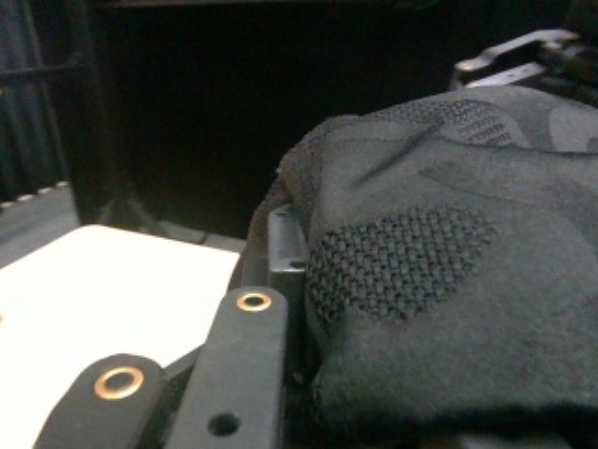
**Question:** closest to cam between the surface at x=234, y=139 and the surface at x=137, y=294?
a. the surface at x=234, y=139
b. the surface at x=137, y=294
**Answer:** b. the surface at x=137, y=294

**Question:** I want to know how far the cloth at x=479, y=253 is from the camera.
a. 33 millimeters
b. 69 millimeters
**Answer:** b. 69 millimeters

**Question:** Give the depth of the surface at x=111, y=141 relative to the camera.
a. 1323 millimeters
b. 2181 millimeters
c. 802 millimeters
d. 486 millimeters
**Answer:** a. 1323 millimeters

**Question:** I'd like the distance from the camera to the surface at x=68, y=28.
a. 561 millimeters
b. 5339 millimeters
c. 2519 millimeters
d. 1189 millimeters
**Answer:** d. 1189 millimeters

